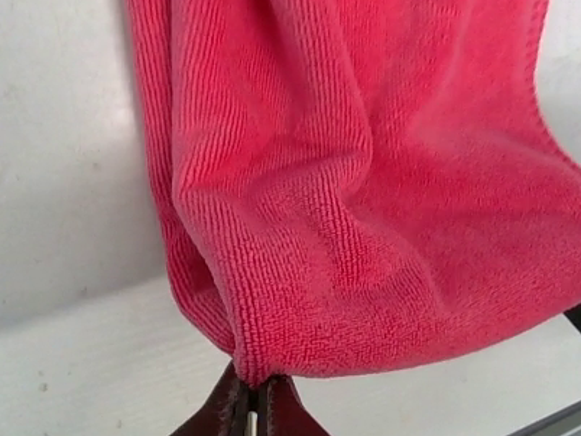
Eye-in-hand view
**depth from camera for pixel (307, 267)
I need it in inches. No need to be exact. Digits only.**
5

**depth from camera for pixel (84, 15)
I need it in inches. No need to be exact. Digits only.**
6

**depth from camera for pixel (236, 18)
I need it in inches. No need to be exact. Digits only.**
6

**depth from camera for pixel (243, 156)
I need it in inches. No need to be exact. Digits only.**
6

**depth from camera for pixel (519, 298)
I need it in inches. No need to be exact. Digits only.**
6

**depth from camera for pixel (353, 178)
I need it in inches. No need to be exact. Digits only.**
6

